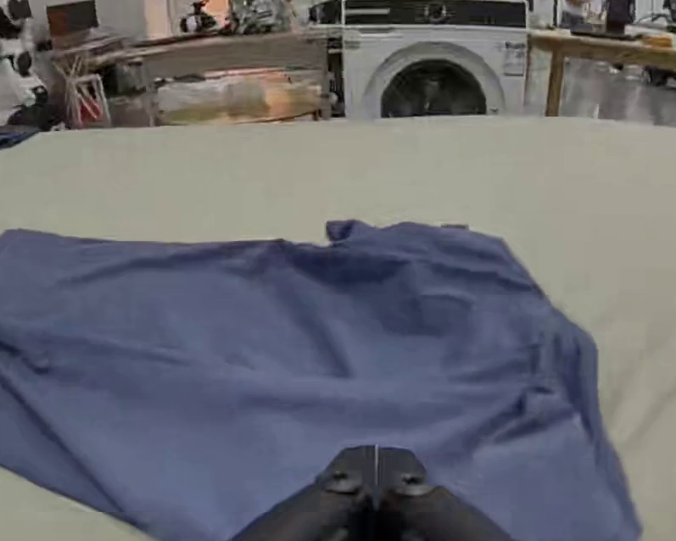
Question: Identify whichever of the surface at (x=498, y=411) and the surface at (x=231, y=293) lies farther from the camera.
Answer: The surface at (x=231, y=293).

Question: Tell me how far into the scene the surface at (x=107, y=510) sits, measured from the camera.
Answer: Around 24.4 centimeters.

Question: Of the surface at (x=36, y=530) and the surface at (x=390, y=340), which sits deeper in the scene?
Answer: The surface at (x=390, y=340).

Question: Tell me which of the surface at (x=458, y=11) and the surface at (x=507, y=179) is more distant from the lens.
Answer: The surface at (x=458, y=11).

